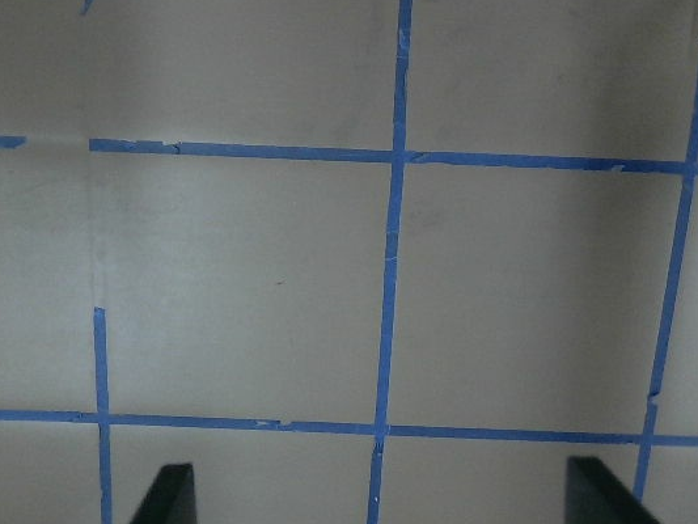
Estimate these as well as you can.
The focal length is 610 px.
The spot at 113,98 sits 47.7 cm from the camera.
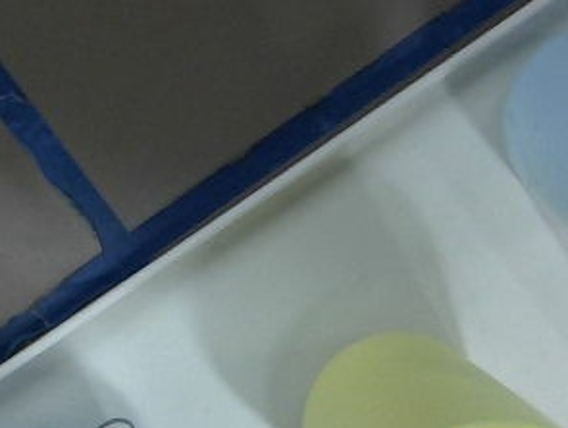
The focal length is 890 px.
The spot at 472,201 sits 27.0 cm from the camera.
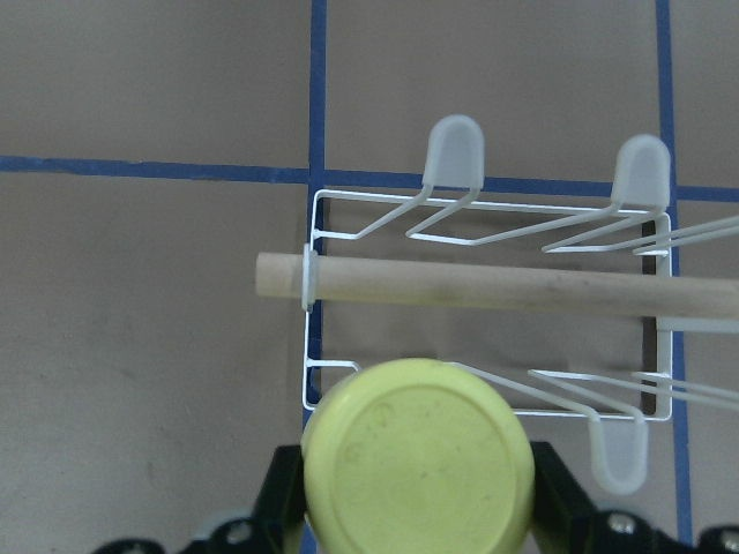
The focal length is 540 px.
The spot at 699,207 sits 35.7 cm from the camera.
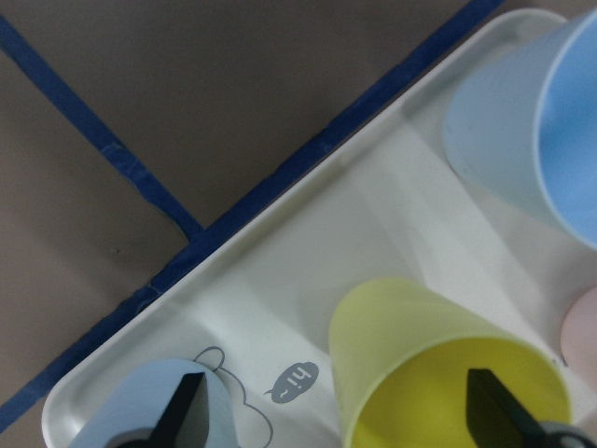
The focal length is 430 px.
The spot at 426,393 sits 19.9 cm from the camera.
